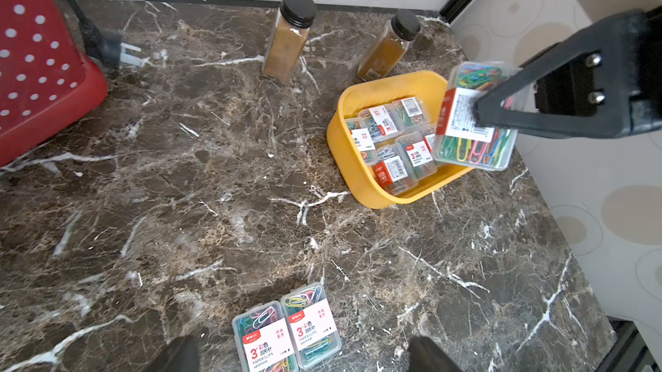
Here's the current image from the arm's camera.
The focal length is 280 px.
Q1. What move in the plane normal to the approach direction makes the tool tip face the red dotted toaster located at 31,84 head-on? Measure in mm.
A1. Left: 223 mm, up: 58 mm

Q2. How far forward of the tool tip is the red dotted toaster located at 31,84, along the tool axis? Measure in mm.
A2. 181 mm

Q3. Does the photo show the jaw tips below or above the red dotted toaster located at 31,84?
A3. Below

